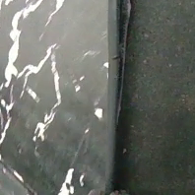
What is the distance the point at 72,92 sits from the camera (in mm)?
312

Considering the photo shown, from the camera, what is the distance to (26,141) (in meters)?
0.349

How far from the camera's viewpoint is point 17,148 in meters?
0.359

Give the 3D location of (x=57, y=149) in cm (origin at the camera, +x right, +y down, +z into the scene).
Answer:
(-3.0, 4.0, 32.7)

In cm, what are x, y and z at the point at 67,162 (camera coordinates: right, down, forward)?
(-2.2, 4.9, 32.1)

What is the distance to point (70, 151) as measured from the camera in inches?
12.52

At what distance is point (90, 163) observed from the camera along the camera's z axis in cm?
30.6

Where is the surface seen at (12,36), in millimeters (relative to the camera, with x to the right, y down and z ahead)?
(-66, -47, 350)

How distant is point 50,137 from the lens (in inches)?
13.02

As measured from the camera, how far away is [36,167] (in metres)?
0.345

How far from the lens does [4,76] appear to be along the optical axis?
36.1 cm

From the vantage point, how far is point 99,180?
0.302 meters
